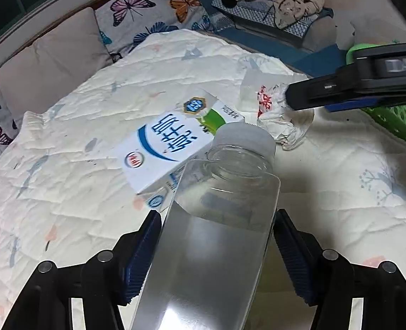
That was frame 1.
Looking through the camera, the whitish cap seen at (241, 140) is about 5.0 inches away.
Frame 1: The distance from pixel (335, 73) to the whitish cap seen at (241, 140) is 2.7 inches.
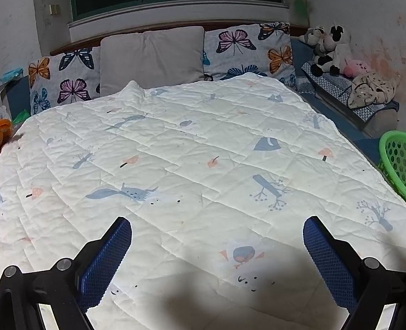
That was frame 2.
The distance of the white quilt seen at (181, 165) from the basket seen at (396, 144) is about 18.3 inches.
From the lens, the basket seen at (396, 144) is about 13.4 inches away.
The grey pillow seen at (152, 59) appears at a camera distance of 40.1 inches.
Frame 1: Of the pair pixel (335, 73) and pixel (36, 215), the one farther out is pixel (36, 215).
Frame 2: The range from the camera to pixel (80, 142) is 14.8 inches.
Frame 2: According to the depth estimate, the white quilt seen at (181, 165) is 12.1 inches from the camera.
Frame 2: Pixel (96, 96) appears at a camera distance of 42.4 inches.
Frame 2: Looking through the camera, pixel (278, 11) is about 63.1 inches away.
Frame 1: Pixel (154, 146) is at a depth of 7.1 inches.
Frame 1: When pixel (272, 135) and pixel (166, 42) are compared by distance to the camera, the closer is pixel (272, 135).
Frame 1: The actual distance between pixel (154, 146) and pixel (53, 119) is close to 11.9 inches.
